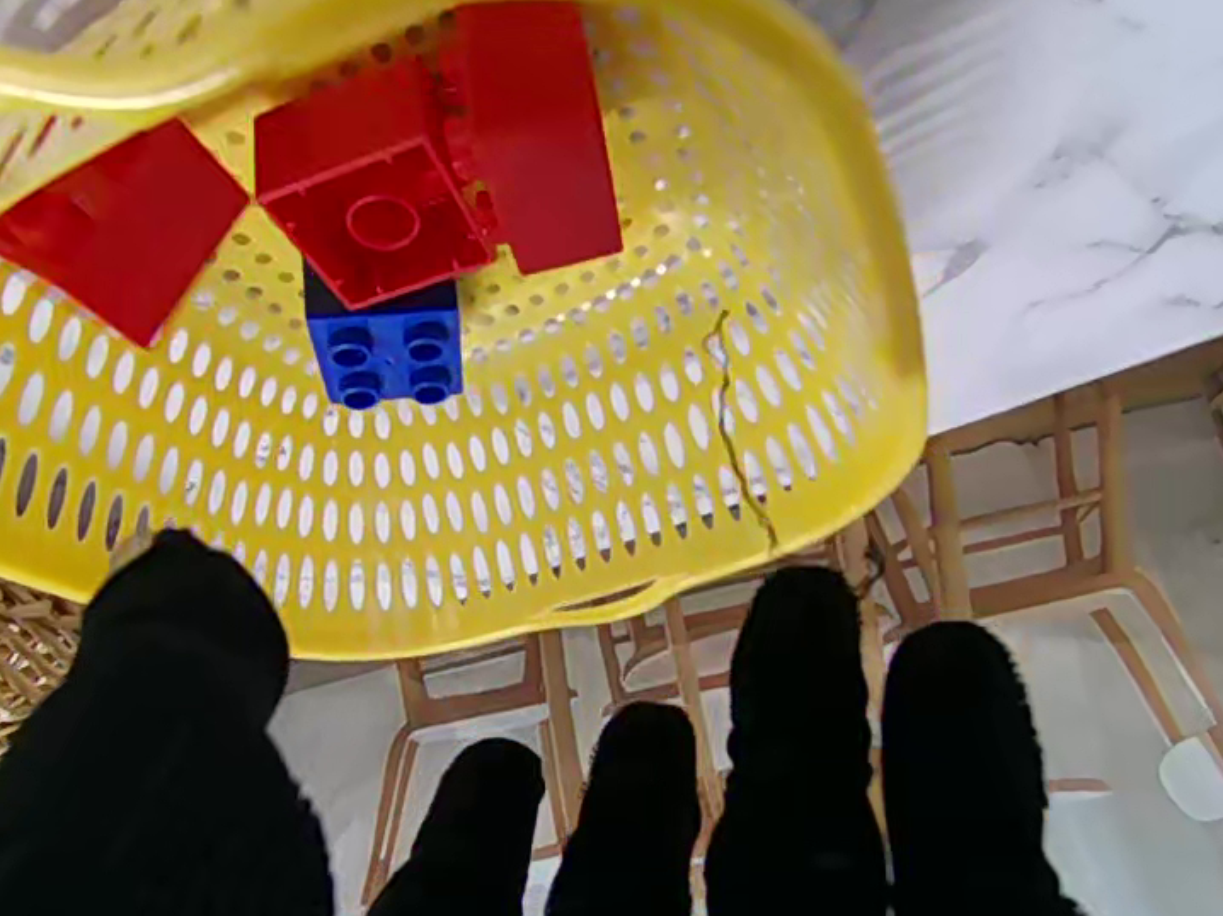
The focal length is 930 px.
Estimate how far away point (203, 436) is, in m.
0.210
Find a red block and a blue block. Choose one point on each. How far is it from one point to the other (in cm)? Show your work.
Red block: at (355, 186), depth ~ 15.2 cm
Blue block: at (385, 348), depth ~ 20.3 cm
Gap in the image plane ~ 1.4 cm
Depth gap = 20.3 - 15.2 = 5.1 cm
Total distance = sqrt(gap in the image plane**2 + depth gap**2) = sqrt(1.4**2 + 5.1**2) = 5.3 cm
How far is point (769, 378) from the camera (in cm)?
21.2
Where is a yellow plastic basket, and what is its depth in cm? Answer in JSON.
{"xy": [498, 513], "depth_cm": 24.2}
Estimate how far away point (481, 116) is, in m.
0.139
